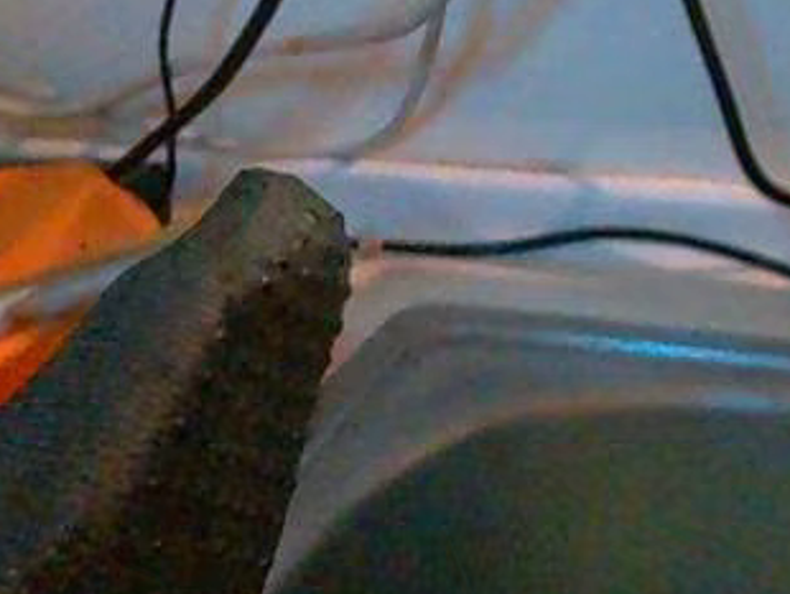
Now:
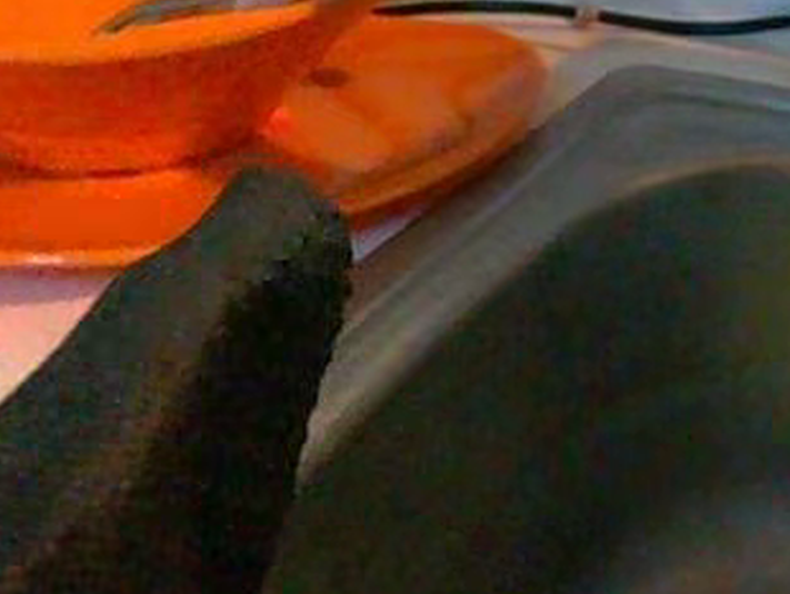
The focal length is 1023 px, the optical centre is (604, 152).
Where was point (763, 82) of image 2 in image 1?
[547, 309]
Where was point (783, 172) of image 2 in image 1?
[567, 415]
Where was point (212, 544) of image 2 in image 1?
on the gripper
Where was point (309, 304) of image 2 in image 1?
on the gripper
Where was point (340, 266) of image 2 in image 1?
on the gripper
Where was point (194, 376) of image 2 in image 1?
on the gripper
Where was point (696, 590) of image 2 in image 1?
out of view
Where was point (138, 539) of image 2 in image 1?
on the gripper
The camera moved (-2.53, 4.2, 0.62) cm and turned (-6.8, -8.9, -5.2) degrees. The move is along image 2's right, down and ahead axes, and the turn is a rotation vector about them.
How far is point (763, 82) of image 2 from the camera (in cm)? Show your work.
Match in image 1: (547, 309)
Lens distortion: small
Without the rotation = (547, 309) rotated by (6.8, 8.9, 5.2) degrees = (698, 188)
Disparity in y = 188 − 82 = 106 px
Pixels from centre = 188 − 152 = 36 px
Depth = (focal length × move down − pixels from centre × move ahead) / disparity = (1023 × 4.2 − 36 × 0.62) / 106 = (4296.6 − 22.32) / 106 = 4274.28 / 106 = 40.3 cm
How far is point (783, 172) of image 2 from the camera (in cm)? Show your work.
Match in image 1: (567, 415)
Lens distortion: small
Without the rotation = (567, 415) rotated by (6.8, 8.9, 5.2) degrees = (708, 293)
Disparity in y = 293 − 172 = 121 px
Pixels from centre = 293 − 152 = 141 px
Depth = (focal length × move down − pixels from centre × move ahead) / disparity = (1023 × 4.2 − 141 × 0.62) / 121 = (4296.6 − 87.42) / 121 = 4209.18 / 121 = 34.8 cm
